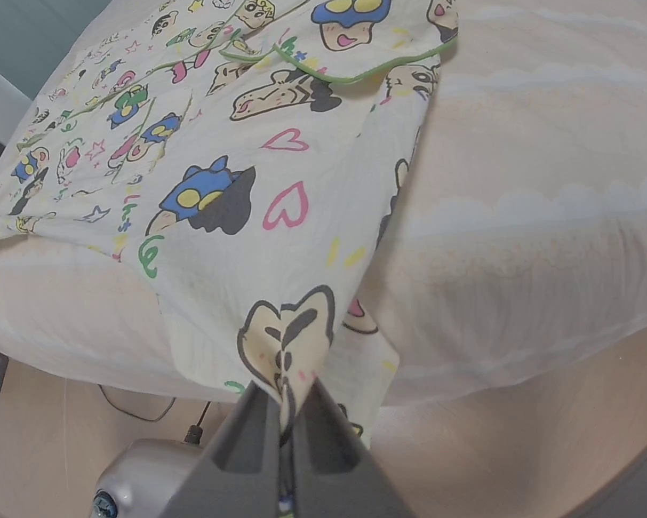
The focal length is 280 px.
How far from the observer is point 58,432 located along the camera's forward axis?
54.7 cm

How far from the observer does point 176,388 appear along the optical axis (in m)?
0.171

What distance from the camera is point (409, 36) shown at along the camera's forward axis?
4.83 inches

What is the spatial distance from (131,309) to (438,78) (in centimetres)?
21.5

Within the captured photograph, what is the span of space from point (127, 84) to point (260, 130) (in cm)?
22.7

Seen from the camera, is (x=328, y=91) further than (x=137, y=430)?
No

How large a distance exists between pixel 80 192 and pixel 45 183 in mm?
102

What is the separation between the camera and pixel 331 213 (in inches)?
4.08

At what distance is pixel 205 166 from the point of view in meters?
0.129

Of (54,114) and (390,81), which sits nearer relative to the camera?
(390,81)

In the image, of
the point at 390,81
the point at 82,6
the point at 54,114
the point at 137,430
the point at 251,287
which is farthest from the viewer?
the point at 82,6

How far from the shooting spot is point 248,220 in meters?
0.112

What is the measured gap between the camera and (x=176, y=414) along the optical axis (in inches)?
21.00

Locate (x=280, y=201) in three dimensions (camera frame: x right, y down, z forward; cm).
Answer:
(-1.8, -2.3, 11.1)

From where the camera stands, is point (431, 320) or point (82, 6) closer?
point (431, 320)

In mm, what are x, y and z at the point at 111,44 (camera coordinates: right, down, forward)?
(-337, -348, 282)

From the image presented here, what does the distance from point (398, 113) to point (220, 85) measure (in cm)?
13.0

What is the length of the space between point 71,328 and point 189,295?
0.146 m

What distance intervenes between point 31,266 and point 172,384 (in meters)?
0.176

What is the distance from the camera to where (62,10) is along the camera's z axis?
0.731 metres

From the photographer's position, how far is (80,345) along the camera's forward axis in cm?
15.4

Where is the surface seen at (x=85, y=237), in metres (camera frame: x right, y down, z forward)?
(-0.146, -0.010, 0.132)

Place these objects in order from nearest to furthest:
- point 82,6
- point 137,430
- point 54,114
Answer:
1. point 54,114
2. point 137,430
3. point 82,6
